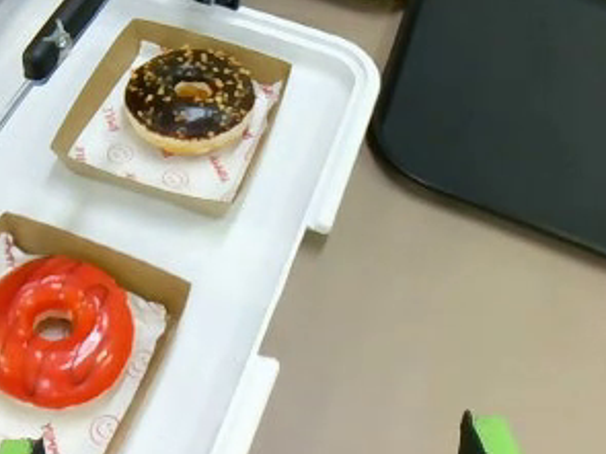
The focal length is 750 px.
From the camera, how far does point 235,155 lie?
20.50 inches

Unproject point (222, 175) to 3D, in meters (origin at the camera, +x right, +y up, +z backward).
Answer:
(-0.055, 0.036, -0.512)

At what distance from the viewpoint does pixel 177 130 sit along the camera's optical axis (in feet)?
1.64

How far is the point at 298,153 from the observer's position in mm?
538

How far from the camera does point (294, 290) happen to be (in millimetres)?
481

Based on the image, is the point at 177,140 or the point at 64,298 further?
the point at 177,140

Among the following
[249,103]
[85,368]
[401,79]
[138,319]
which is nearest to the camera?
[85,368]

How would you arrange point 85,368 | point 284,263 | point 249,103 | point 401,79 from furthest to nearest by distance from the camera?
point 401,79 → point 249,103 → point 284,263 → point 85,368

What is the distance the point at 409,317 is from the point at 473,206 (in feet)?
0.36

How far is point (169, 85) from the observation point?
51.9cm

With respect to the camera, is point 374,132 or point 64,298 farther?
point 374,132

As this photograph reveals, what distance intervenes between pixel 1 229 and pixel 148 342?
117mm

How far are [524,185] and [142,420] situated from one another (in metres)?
0.34

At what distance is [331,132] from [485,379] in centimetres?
21.2

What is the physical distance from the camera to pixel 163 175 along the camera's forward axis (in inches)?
19.85

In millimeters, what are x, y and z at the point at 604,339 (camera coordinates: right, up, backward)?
(219, -80, -505)

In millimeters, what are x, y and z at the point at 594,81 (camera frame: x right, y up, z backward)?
(276, 134, -656)

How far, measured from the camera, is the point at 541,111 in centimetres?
61.8

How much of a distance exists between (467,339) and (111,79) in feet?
1.03

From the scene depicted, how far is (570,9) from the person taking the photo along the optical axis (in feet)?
2.33

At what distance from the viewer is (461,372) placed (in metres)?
0.47

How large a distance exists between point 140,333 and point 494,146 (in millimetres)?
319
